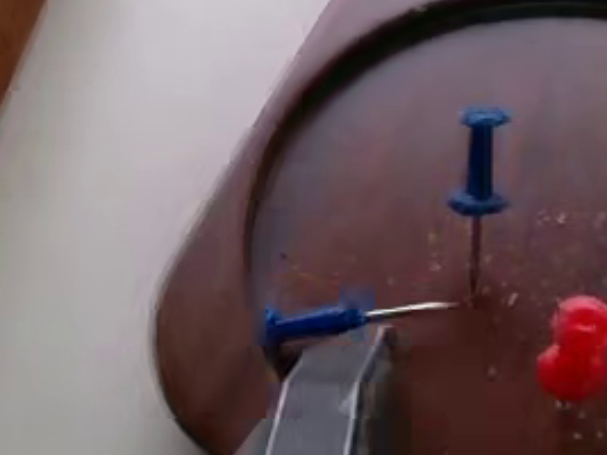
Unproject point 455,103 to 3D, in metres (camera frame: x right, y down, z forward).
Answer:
(0.023, -0.018, 0.134)

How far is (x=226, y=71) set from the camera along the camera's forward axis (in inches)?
6.06

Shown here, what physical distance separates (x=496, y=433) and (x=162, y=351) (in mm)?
43

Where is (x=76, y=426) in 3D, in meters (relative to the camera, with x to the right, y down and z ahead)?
(-0.030, 0.026, 0.119)

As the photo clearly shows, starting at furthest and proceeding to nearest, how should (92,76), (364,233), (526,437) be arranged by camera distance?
1. (92,76)
2. (364,233)
3. (526,437)

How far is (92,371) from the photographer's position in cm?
12.4

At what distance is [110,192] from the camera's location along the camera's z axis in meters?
0.141

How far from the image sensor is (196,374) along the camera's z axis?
112mm

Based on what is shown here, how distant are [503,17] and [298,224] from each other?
50 mm

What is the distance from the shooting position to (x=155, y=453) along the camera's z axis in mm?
116

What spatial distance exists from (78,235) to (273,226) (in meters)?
0.032

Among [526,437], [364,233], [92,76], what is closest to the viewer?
[526,437]

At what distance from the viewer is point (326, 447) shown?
7.1 centimetres

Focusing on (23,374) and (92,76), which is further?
(92,76)

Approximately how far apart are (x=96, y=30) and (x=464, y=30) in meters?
0.064

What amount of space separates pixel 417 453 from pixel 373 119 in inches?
2.09

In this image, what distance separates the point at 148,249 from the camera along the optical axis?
13.5cm

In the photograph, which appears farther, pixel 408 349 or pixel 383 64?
pixel 383 64

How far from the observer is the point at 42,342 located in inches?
5.01

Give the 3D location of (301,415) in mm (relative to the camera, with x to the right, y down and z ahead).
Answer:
(0, 16, 76)

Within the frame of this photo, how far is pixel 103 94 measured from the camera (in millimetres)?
153
